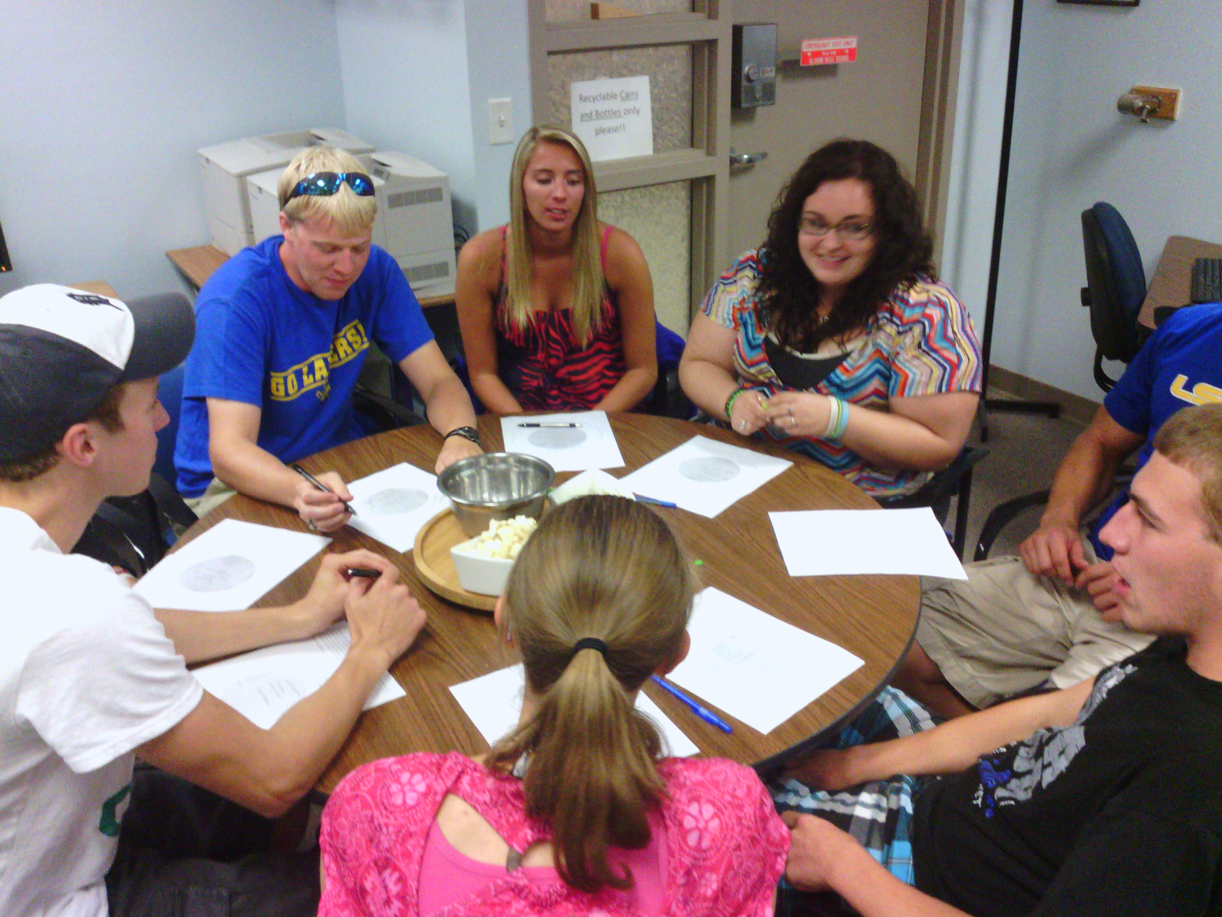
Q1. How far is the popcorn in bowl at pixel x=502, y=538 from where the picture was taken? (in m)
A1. 2.01 metres.

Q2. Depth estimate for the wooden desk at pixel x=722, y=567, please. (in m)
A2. 2.11 metres.

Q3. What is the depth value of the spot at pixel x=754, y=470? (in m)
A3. 2.43 metres.

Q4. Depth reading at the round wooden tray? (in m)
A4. 2.11 metres.

